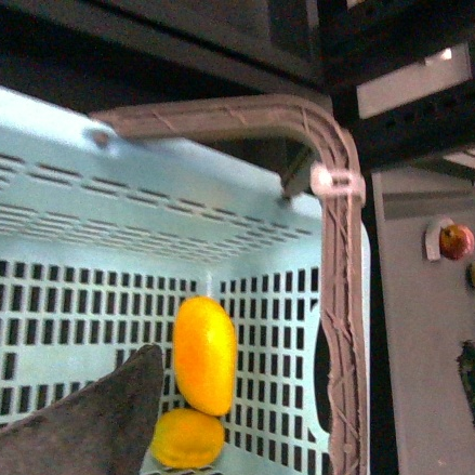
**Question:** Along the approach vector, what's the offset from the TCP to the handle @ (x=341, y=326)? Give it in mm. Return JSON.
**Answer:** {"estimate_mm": 60}

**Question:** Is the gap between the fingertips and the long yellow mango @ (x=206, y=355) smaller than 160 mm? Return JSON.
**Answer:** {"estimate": false}

